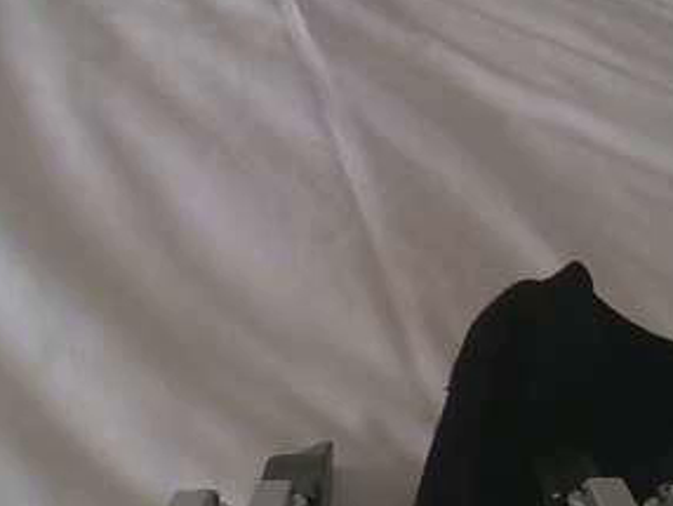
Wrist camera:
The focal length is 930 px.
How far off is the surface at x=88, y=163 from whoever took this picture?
Looks like 355 mm.

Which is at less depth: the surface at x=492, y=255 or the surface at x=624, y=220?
the surface at x=492, y=255

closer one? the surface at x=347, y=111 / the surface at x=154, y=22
The surface at x=347, y=111 is nearer the lens.

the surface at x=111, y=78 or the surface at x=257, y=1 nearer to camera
Going with the surface at x=111, y=78.

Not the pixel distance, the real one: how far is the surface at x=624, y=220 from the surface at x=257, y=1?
roughly 265 mm

